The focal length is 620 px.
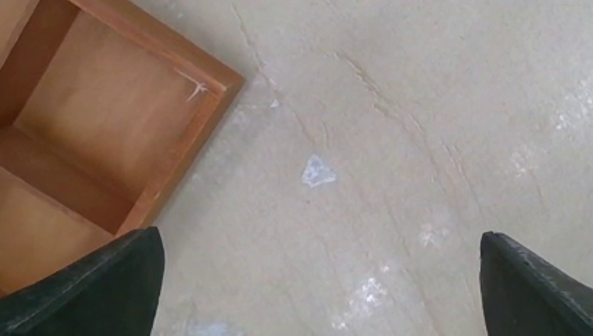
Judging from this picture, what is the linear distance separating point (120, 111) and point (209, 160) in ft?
0.170

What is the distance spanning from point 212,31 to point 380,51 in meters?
0.085

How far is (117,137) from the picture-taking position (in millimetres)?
331

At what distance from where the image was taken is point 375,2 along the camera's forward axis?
30.6cm

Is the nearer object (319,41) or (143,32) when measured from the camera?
(143,32)

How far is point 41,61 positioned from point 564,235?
0.284m

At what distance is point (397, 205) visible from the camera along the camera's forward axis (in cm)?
32.9

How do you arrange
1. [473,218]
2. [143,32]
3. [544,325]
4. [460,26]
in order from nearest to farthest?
[544,325] < [143,32] < [460,26] < [473,218]

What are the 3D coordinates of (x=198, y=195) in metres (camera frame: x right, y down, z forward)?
(-0.051, 0.014, 0.337)

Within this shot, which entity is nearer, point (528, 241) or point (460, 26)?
point (460, 26)

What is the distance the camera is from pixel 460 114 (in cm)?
31.5

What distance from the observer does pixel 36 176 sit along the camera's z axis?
0.303 meters

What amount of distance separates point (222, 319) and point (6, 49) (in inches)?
6.93

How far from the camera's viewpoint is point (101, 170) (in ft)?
1.101

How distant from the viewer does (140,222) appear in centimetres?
29.0

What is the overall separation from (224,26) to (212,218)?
0.101m

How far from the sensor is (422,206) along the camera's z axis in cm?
32.8

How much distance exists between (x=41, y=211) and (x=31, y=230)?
0.012m

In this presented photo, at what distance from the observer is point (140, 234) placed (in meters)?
0.137

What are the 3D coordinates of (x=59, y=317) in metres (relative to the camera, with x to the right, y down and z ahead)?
(-0.036, 0.023, 0.099)

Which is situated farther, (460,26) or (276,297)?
(276,297)

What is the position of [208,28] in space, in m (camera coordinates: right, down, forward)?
(-0.044, -0.071, 0.316)

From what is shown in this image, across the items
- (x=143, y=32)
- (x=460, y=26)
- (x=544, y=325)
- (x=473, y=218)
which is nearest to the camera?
(x=544, y=325)
